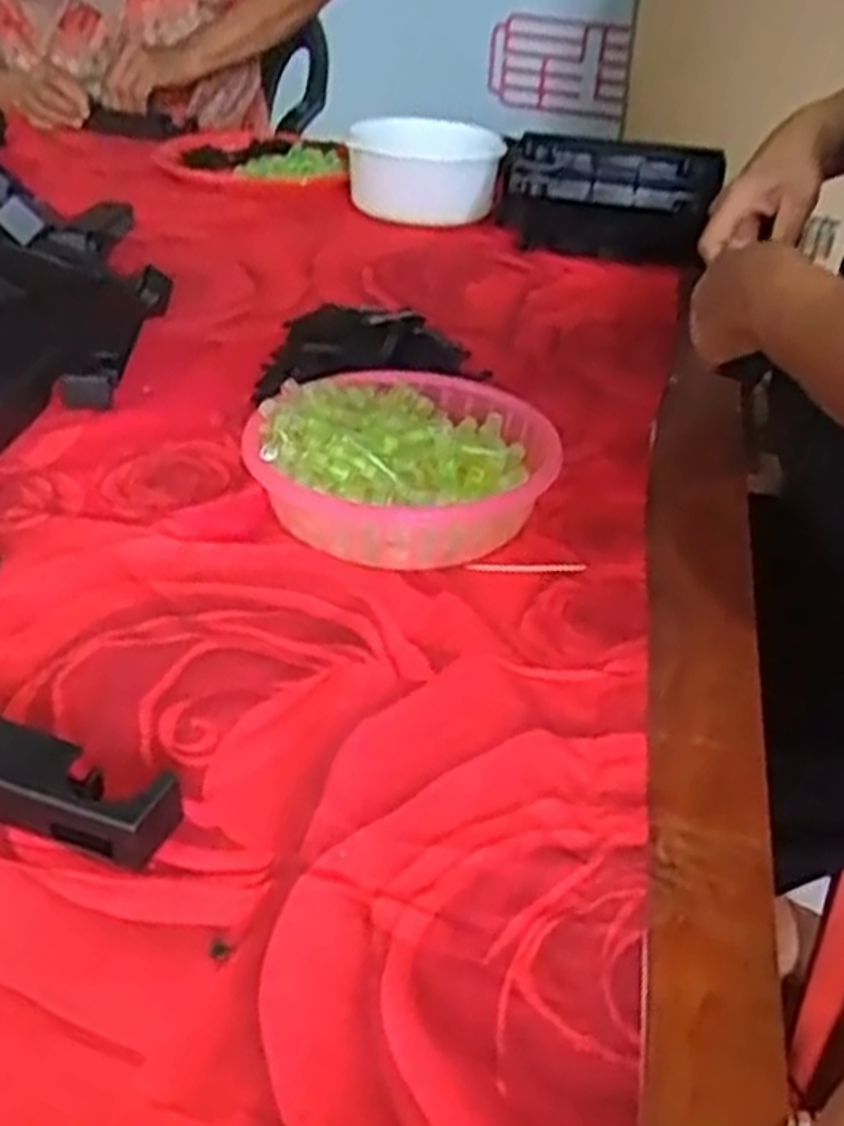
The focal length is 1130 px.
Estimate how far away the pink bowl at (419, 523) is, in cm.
63.7
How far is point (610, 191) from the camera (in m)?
1.096
